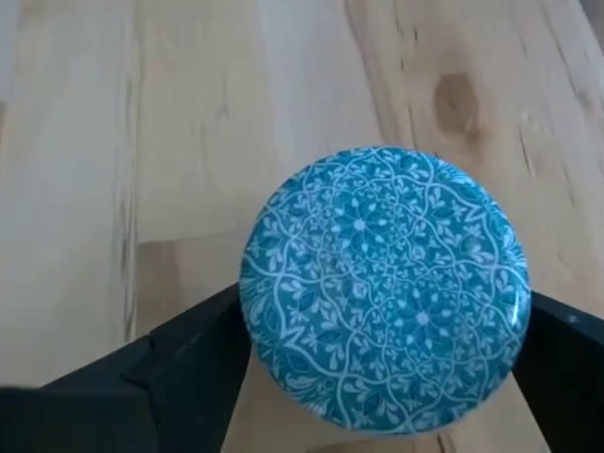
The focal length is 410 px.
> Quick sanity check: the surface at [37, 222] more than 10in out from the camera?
no
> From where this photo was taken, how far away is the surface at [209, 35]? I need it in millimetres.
Close to 155mm.
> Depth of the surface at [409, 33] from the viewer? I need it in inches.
Around 6.0in.
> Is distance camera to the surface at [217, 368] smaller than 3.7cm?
no
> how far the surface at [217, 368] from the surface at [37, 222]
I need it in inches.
Roughly 3.3in in a straight line.
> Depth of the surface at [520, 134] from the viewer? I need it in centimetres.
13.5cm or so.
